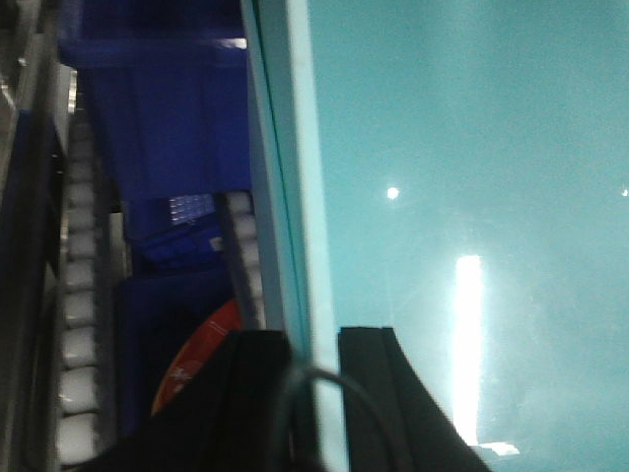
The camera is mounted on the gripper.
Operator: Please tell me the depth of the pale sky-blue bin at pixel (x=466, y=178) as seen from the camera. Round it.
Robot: 0.22 m
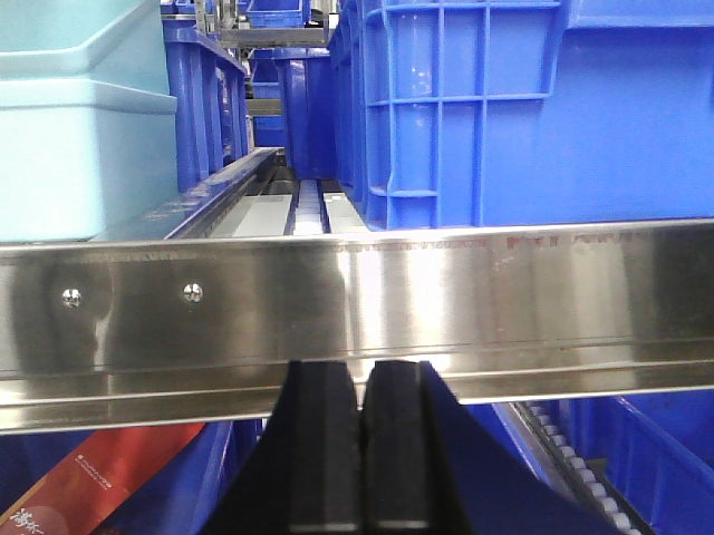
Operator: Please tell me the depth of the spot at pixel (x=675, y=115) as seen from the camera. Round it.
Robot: 0.35 m
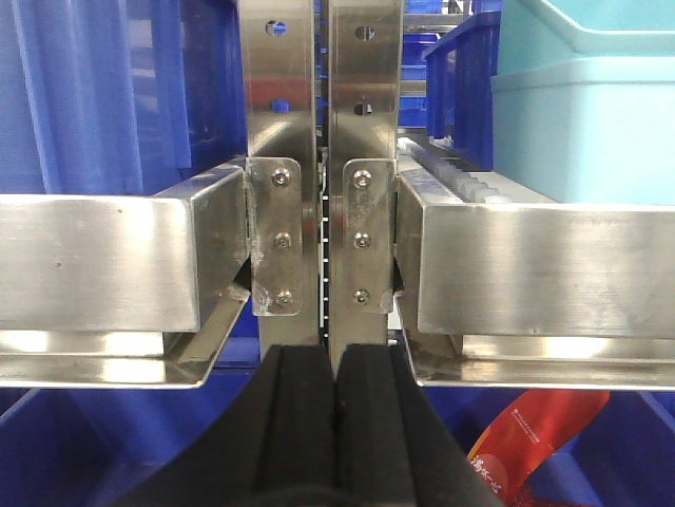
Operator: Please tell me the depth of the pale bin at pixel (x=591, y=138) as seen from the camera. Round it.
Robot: 0.33 m
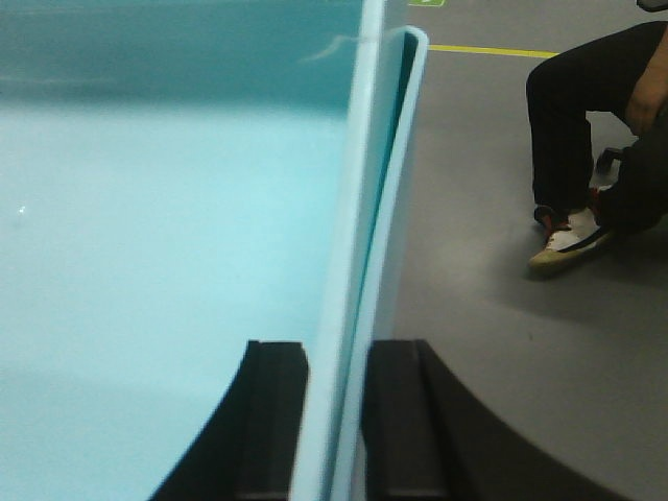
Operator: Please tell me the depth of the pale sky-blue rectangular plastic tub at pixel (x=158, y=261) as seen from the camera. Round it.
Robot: 0.24 m
